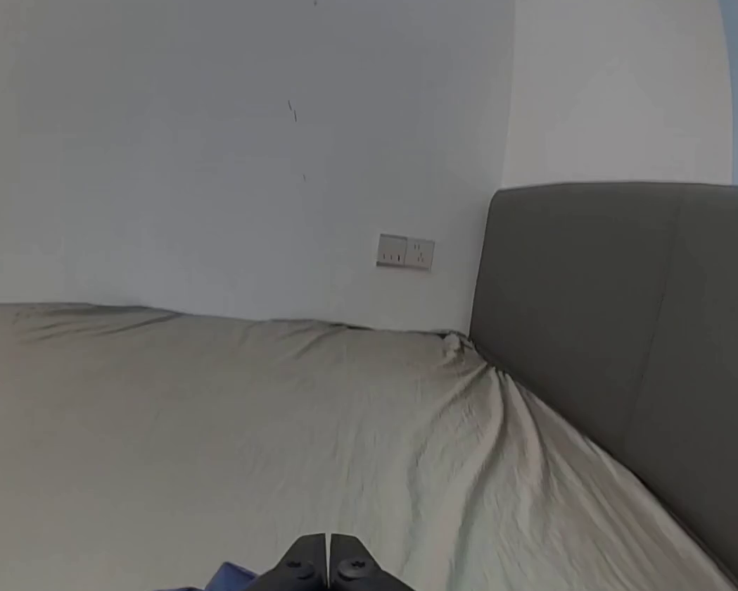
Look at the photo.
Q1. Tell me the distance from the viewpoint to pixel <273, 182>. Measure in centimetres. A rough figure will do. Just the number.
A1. 115

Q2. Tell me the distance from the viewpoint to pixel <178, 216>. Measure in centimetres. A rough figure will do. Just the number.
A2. 111

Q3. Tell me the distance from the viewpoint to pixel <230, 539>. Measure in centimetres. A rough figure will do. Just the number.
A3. 34

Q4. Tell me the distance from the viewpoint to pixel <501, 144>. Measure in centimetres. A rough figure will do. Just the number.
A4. 124

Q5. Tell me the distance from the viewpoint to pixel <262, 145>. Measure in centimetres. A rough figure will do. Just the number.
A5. 112

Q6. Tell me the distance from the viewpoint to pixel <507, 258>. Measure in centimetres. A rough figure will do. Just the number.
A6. 108

